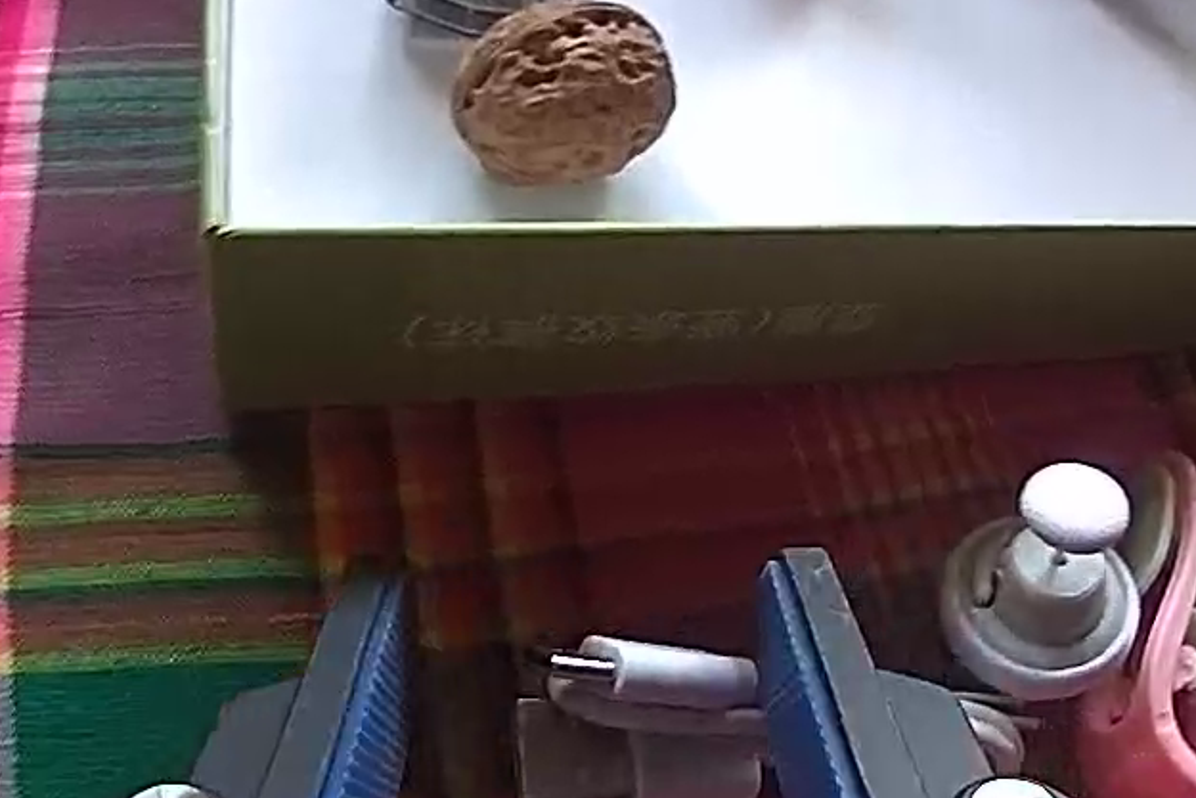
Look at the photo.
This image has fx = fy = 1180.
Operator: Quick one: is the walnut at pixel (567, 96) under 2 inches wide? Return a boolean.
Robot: True
